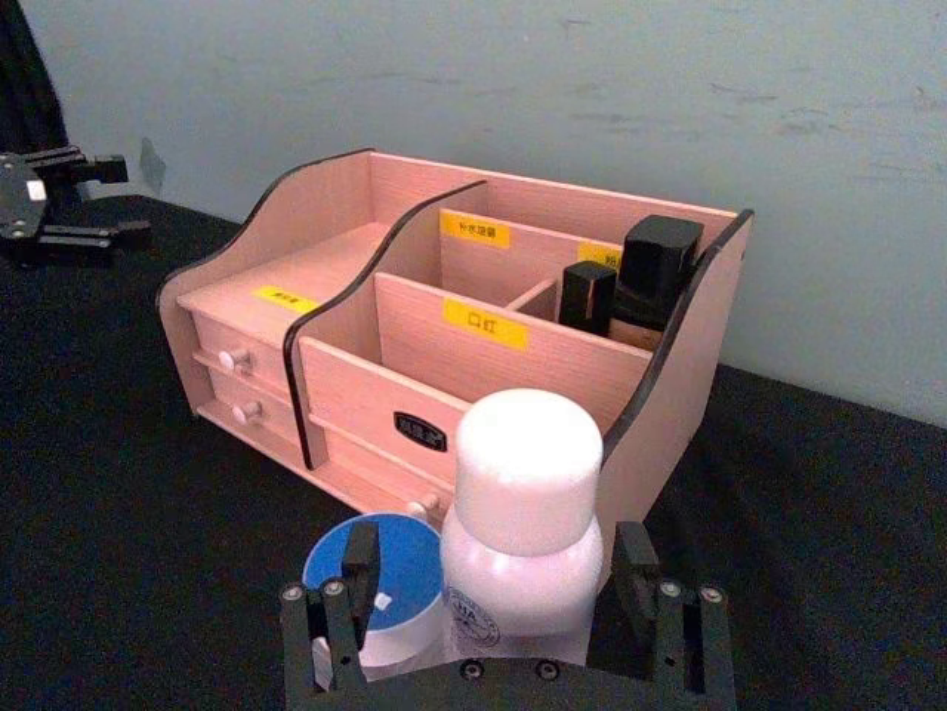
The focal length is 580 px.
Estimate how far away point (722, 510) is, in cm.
30.5
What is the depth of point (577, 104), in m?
0.42
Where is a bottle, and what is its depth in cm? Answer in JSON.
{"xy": [521, 536], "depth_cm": 13.3}
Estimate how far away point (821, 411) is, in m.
0.38
